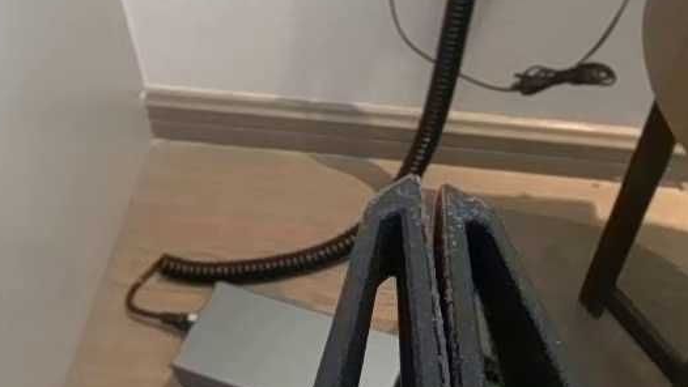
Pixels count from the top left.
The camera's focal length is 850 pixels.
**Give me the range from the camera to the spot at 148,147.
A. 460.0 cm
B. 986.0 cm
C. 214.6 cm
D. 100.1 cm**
D.

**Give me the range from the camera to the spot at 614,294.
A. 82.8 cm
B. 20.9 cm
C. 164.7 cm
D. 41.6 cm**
A.

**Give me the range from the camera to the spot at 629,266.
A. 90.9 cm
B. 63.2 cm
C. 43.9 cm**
A.

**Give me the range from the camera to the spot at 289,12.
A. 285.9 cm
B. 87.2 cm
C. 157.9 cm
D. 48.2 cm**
B.

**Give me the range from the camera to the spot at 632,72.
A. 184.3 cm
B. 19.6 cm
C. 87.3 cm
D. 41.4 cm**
C.

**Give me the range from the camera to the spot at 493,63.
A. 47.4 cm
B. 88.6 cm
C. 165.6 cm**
B.

